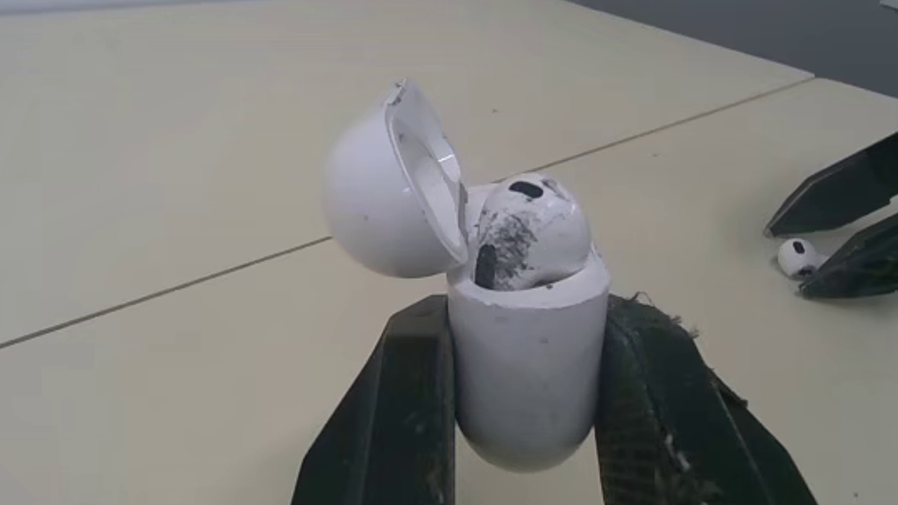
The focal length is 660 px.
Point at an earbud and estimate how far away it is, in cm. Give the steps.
Position in the image: (798, 259)
Edges: (783, 242), (812, 272)
Size in the image = √((812 - 783)² + (272 - 242)²) = 42 px
Actual size ≈ 1.7 cm
Depth = focal length · actual size / size in the image = 660 · 1.7 / 42 = 26.7 cm
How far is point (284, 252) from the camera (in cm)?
26.8
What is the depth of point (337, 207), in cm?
7.4
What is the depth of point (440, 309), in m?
0.085
